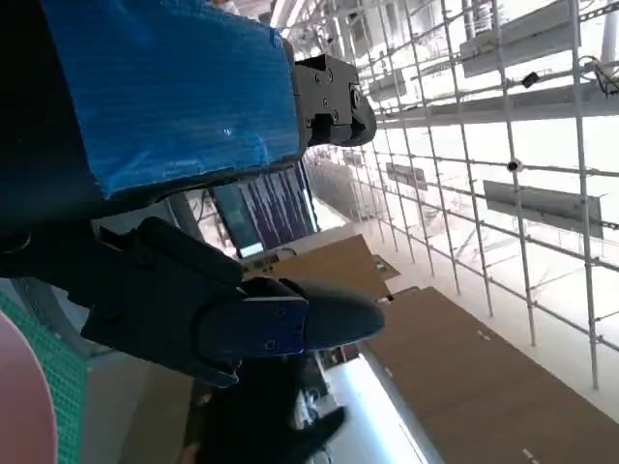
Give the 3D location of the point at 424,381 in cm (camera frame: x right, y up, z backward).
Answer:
(79.6, -101.1, -259.6)

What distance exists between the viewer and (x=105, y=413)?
195.7 centimetres

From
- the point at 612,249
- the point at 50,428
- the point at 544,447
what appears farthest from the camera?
the point at 612,249

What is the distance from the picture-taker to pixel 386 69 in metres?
4.314

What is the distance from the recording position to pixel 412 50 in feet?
12.489

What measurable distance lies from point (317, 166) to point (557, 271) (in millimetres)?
3352

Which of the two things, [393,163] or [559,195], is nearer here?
[559,195]

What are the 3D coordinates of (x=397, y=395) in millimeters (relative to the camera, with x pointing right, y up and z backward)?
(603, -1086, -2539)

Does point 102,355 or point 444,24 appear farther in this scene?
point 444,24

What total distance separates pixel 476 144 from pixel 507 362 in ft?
6.352

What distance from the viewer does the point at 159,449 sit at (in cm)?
239.5

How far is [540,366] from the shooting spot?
248.1cm

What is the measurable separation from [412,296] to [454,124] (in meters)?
1.701

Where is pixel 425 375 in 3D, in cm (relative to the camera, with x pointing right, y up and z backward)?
(81.7, -98.7, -264.1)

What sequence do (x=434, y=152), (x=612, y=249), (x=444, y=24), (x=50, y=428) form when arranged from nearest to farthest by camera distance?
(x=50, y=428) → (x=612, y=249) → (x=444, y=24) → (x=434, y=152)

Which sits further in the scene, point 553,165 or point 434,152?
point 434,152

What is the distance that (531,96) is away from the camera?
2.685 meters

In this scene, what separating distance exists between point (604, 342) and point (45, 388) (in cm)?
340.6

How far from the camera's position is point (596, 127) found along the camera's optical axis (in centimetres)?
236.0

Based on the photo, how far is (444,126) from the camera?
380.1 cm

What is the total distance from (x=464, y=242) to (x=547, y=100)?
5.691 feet

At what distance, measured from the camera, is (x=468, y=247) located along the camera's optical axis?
404.7 cm

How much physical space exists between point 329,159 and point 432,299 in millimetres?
2765
